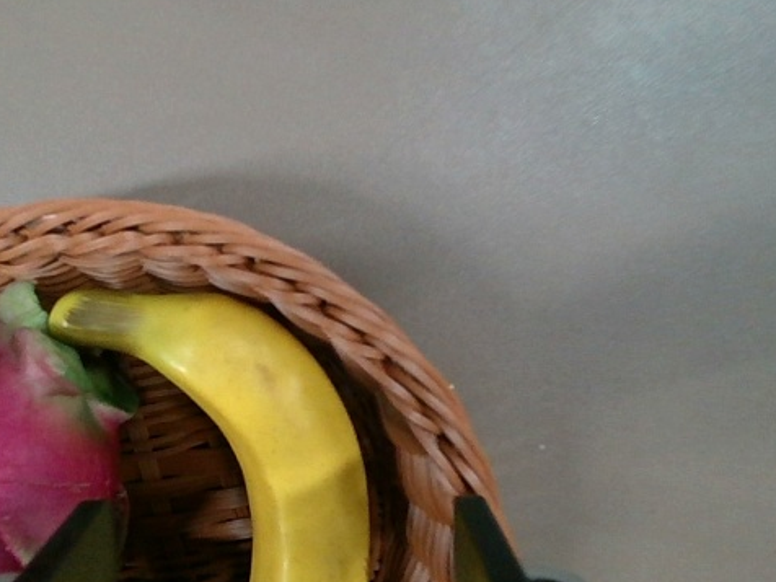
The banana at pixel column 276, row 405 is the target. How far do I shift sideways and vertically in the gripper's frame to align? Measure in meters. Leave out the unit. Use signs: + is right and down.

-0.003, -0.021

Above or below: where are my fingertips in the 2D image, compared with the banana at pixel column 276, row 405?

below

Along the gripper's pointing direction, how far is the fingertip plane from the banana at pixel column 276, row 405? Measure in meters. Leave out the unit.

0.026

